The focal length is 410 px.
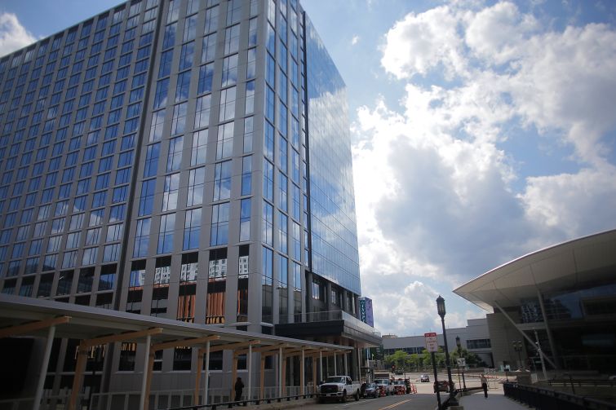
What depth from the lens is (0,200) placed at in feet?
240

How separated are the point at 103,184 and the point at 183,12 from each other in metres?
28.3

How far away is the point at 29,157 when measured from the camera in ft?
239

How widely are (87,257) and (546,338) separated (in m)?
70.5

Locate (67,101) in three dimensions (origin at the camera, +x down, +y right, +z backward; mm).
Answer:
(-18400, -42741, -72938)

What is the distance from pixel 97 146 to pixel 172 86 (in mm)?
17377

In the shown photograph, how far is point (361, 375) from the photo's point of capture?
64938 mm

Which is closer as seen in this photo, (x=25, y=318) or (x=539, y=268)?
(x=25, y=318)

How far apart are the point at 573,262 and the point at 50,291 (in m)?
73.1

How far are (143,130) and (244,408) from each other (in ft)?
156

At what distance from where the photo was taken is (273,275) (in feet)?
148

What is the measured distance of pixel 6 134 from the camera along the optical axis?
79.2 m

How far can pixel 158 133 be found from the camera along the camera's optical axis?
55.5 meters

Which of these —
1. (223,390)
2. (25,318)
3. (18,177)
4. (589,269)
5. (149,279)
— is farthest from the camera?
(18,177)

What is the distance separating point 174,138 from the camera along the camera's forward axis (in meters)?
53.7

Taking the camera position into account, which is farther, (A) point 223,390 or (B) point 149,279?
(B) point 149,279

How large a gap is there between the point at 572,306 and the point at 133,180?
66.7 m

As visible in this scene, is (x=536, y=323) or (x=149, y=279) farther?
(x=536, y=323)

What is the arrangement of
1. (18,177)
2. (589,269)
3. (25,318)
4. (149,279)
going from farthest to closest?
(18,177), (589,269), (149,279), (25,318)

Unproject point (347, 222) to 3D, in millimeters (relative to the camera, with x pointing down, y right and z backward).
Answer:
(3340, 7288, -76438)

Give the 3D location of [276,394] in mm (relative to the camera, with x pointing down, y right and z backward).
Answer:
(13934, -2342, -30234)

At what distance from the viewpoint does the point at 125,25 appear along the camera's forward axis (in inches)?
2817

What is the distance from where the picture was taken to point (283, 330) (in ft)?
139
